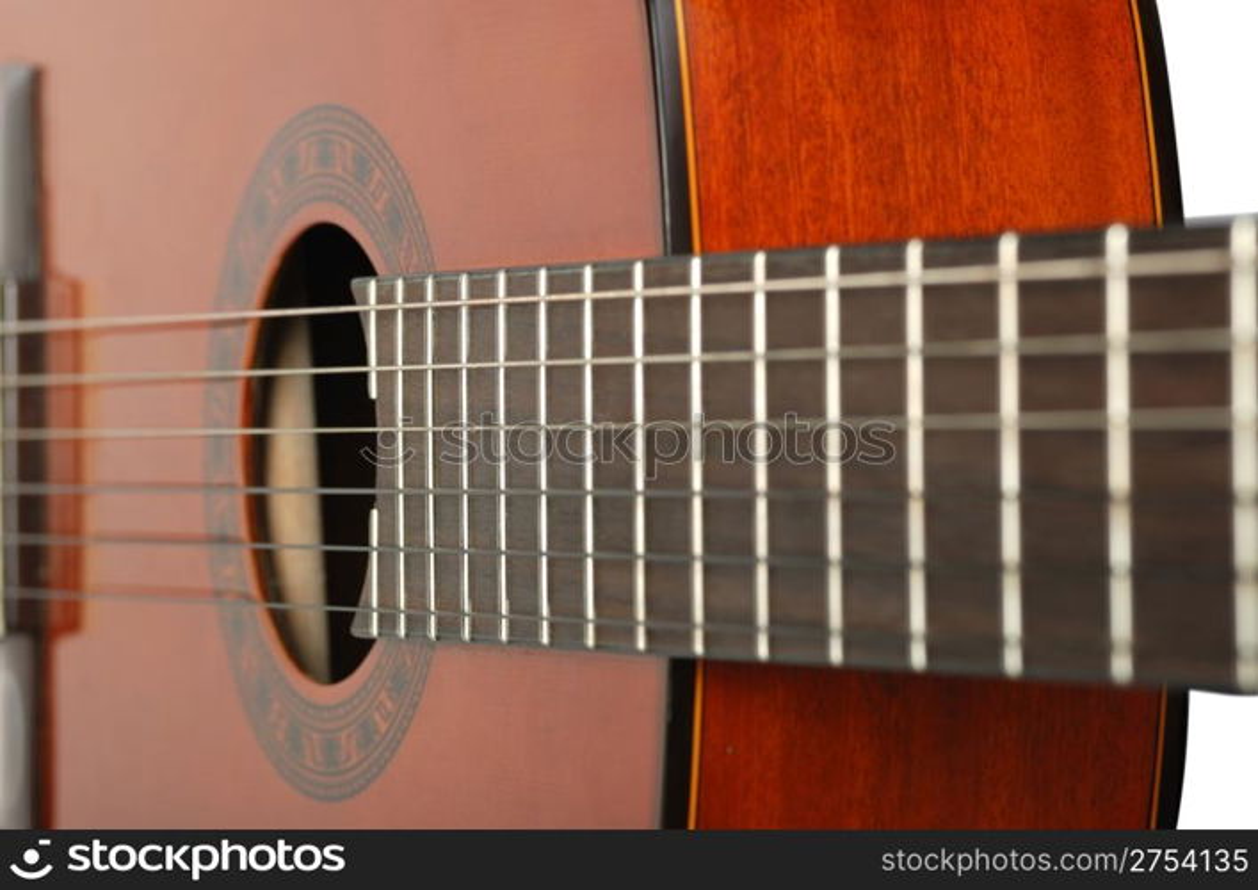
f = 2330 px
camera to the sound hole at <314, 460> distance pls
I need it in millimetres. 432
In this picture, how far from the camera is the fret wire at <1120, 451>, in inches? 12.0
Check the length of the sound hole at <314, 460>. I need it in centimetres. 8.2
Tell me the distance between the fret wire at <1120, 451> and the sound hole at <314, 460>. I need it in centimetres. 17.7
